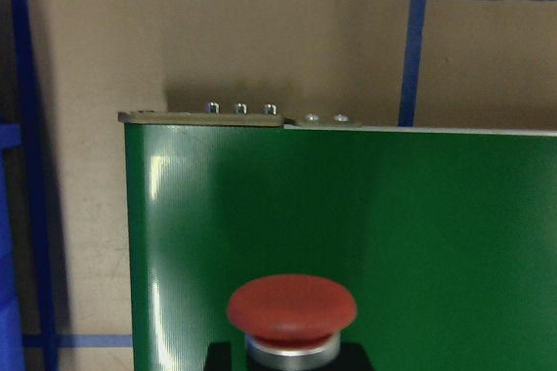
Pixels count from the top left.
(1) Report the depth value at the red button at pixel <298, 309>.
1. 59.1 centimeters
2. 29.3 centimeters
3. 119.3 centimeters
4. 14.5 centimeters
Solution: 4
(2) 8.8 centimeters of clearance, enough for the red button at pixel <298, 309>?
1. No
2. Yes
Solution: 2
